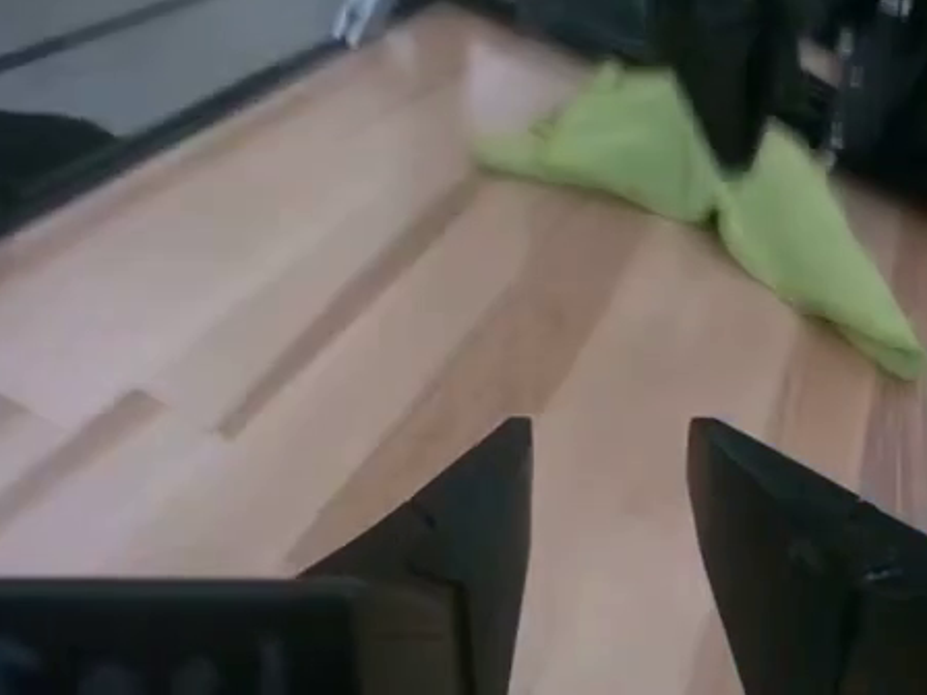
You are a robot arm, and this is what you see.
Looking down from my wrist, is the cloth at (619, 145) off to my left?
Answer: No
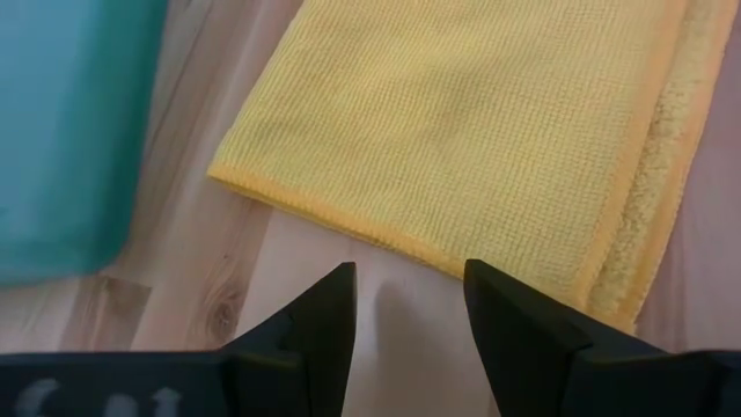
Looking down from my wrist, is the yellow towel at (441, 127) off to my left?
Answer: No
